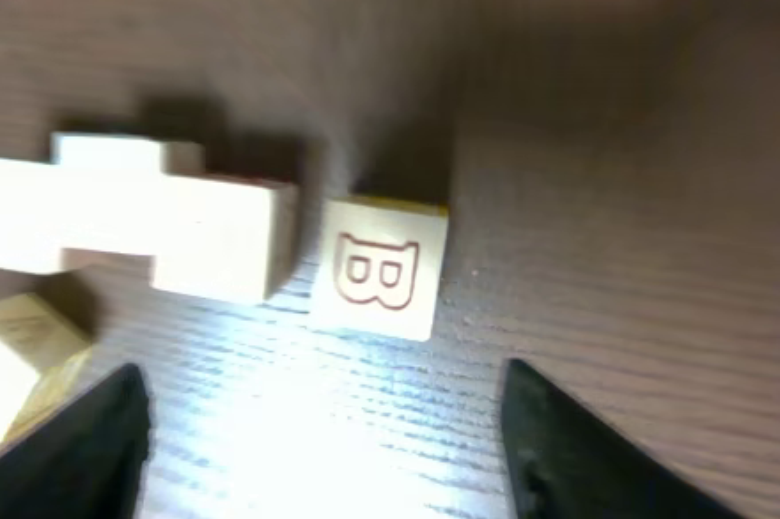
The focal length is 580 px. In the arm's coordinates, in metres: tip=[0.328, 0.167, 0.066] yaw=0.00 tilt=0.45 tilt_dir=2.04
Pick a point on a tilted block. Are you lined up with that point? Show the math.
Tilted block: at (0, 367)
Going straight down, the gripper lands at: (353, 342)
Gap right in the picture ≈ -0.101 m
Gap up in the picture ≈ -0.014 m
Picture right, in the arm's axes = (cos(yaw), sin(yaw)) = (cos(0.00), sin(0.00)) = (1.000, 0.000)
Picture up, in the arm's axes = (-sin(yaw), cos(yaw)) = (0.000, 1.000)
Move = gap right × picture right + gap up × picture up = -0.101 × (1.000, 0.000) + (-0.014) × (0.000, 1.000) = (-0.101, -0.014) m
Goal = tip + move = (0.328, 0.167) + (-0.101, -0.014) = (0.227, 0.153) m
Distance to move = √((-0.101)² + (-0.014)²) = 0.102 m
Lined up (within 0.02 m)? 0.102 ≥ 0.02, so no
